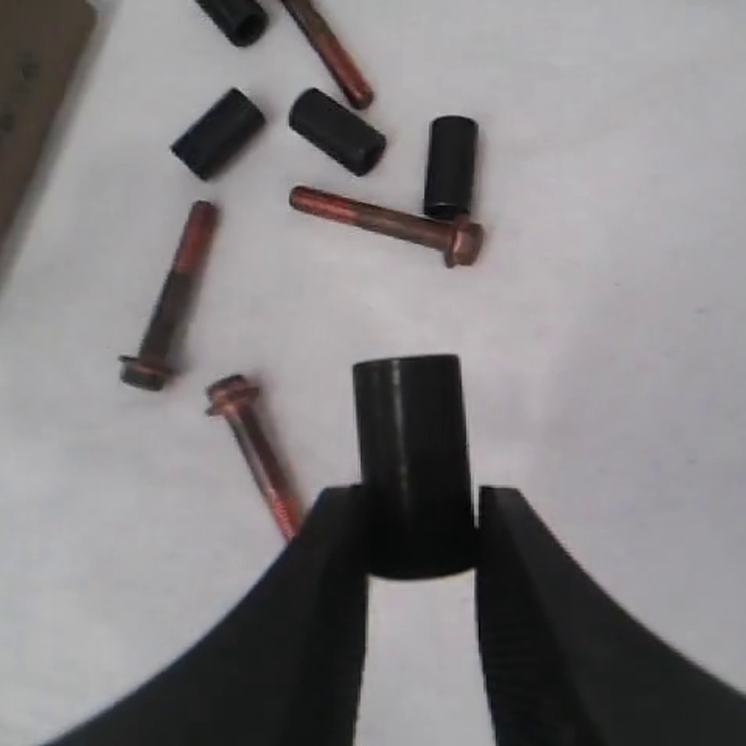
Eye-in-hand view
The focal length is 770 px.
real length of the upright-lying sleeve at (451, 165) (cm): 3.7
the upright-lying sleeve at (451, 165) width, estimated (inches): 0.7
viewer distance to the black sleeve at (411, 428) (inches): 4.6
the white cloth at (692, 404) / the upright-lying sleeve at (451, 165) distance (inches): 4.7
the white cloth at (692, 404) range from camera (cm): 26.9
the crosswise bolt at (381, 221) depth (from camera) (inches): 11.1
